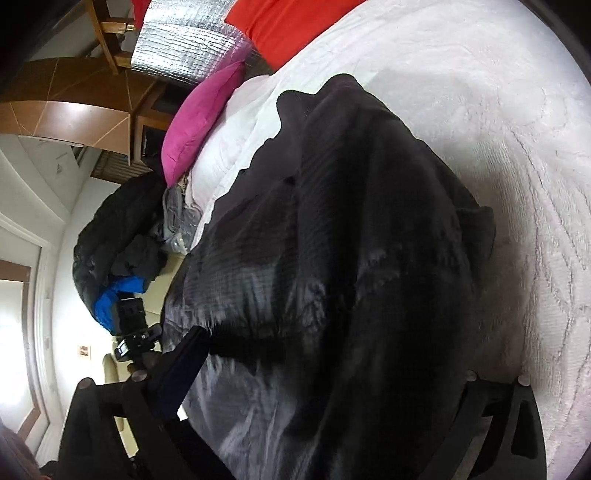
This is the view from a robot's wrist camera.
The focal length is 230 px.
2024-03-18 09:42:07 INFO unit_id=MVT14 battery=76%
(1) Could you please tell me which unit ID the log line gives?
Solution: The unit ID is MVT14.
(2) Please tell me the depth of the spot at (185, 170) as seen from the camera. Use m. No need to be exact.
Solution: Roughly 0.69 m.
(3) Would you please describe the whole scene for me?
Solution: The camera looks sideways across a bed with a white textured cover, on which a crumpled dark fabric item is spread out. Colourful cushions lie towards the top of the view, and wooden furniture, a white wall and more dark clothing appear on the left. Black gripper parts reach in from the bottom edge.
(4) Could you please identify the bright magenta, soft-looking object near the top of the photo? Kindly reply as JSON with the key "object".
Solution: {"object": "pillow"}
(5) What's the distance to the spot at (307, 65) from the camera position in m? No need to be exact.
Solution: Roughly 0.28 m.
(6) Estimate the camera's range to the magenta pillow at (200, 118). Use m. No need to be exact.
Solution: Roughly 0.44 m.
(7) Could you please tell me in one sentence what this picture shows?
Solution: A tilted view of a bedroom shows a dark, shiny piece of fabric lying on a white quilted bed, with parts of a black gripper at the bottom edge.
